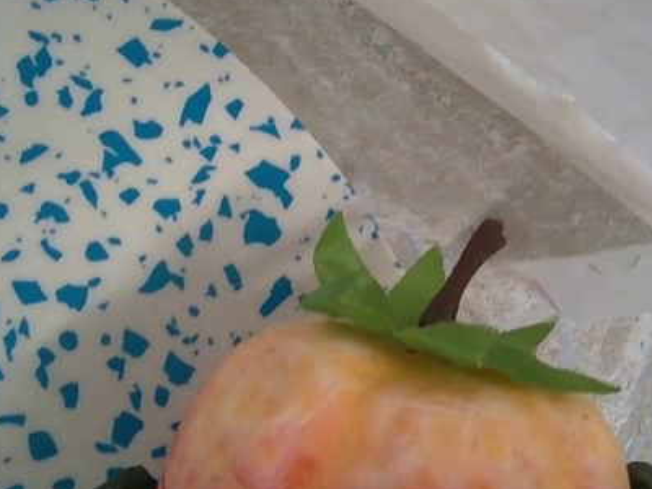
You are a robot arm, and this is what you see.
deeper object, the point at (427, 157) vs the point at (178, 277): The point at (427, 157)
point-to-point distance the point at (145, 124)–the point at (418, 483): 3 inches
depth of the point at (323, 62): 5 inches
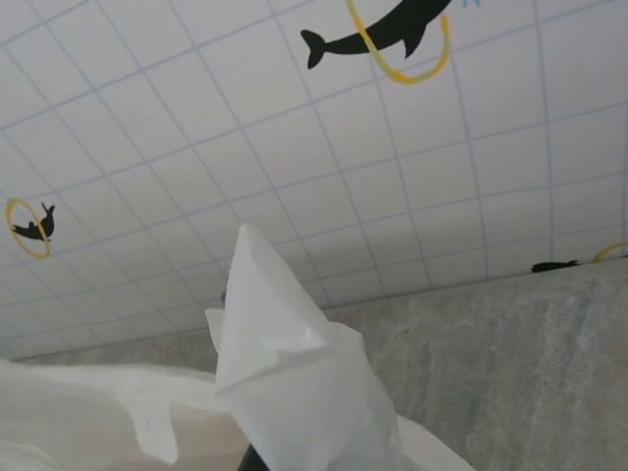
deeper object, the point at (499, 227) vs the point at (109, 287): The point at (109, 287)
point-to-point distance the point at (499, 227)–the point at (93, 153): 19 inches
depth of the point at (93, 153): 21 inches
